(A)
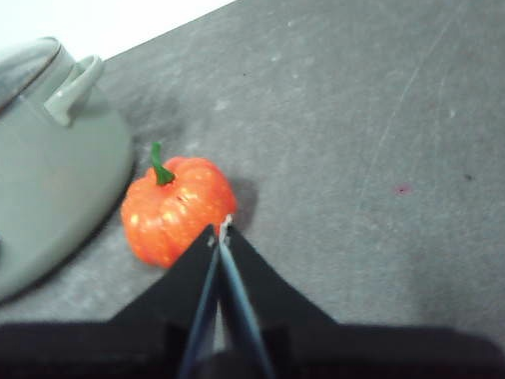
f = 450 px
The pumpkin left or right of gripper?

left

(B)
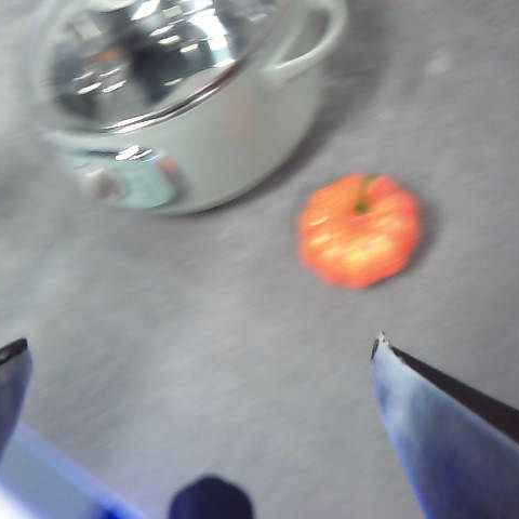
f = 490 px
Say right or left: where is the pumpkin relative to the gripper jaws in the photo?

right

